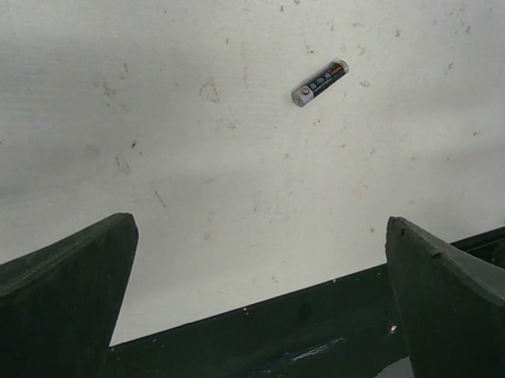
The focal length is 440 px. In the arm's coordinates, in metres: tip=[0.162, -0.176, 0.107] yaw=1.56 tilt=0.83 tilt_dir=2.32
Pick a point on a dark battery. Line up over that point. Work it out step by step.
Dark battery: at (319, 82)
Spot straight below the gripper: (146, 154)
Error right in the image ≈ 0.110 m
Error up in the image ≈ 0.028 m
Image right, in the arm's axes = (cos(yaw), sin(yaw)) = (cos(1.56), sin(1.56)) = (0.011, 1.000)
Image up, in the arm's axes = (-sin(yaw), cos(yaw)) = (-1.000, 0.011)
Move = error right × image right + error up × image up = 0.110 × (0.011, 1.000) + 0.028 × (-1.000, 0.011) = (-0.027, 0.110) m
Goal = tip + move = (0.162, -0.176) + (-0.027, 0.110) = (0.135, -0.066) m
Length of the move = √((-0.027)² + 0.110²) = 0.113 m
Already lined up (within 0.02 m)? 0.113 ≥ 0.02, so no
